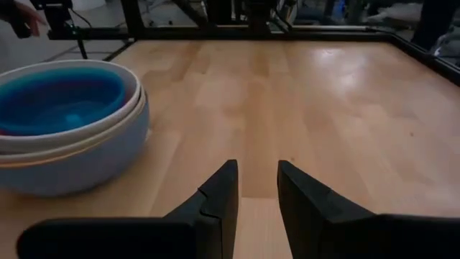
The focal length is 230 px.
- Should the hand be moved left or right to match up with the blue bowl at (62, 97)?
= left
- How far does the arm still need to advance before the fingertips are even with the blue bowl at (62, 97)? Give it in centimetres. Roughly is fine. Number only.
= 18
